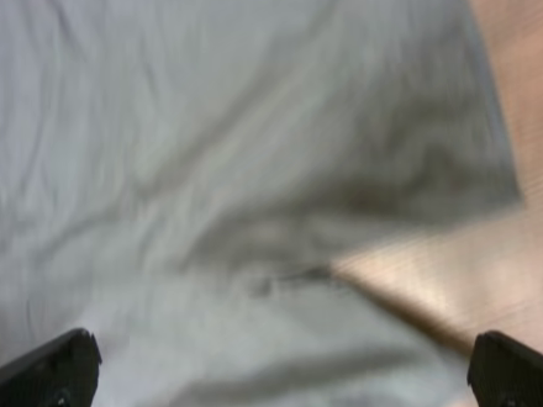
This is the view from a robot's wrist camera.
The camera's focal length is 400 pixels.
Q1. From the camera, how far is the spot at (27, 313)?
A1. 44.1 centimeters

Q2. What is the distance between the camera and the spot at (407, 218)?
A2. 29.8 centimeters

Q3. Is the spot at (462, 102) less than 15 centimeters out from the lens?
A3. No

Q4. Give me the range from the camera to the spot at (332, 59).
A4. 27.3 centimeters

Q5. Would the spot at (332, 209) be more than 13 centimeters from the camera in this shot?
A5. Yes

